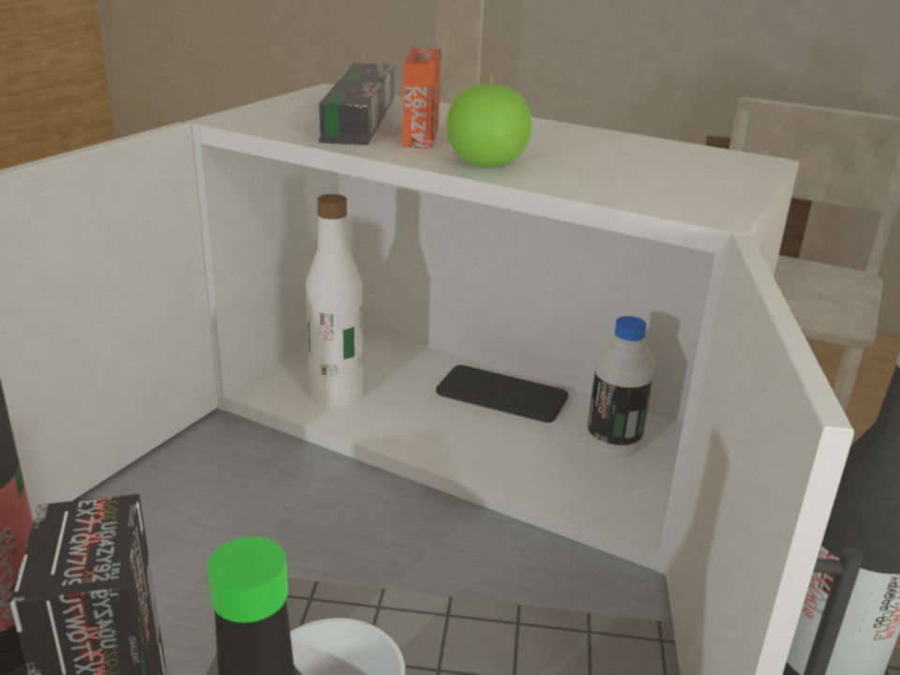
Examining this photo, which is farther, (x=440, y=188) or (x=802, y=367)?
(x=440, y=188)

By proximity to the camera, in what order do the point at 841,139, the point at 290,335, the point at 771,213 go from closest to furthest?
the point at 771,213
the point at 290,335
the point at 841,139

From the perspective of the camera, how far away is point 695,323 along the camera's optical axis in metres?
0.93

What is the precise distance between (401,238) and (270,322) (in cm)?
18.5

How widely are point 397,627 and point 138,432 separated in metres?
0.35

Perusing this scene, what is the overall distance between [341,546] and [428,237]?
39.9 cm

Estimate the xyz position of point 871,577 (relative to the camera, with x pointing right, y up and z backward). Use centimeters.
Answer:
(27.7, -15.8, -58.2)

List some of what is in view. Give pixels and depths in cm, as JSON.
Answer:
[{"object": "box", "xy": [356, 104], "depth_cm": 79.3}, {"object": "phone", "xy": [503, 393], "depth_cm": 100.4}]

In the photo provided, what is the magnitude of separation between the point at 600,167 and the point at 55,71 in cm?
369.3

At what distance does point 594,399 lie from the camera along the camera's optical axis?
2.973 ft

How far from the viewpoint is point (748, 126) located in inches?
87.42

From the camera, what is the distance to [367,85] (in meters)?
0.86

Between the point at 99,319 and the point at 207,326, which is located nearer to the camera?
the point at 99,319

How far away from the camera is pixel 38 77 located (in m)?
3.75

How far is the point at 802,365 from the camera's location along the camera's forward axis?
1.525ft

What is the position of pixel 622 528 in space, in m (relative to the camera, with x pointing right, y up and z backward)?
(0.158, -0.176, -0.814)

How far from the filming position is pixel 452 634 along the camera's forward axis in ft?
2.35

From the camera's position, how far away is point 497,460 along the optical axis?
901mm
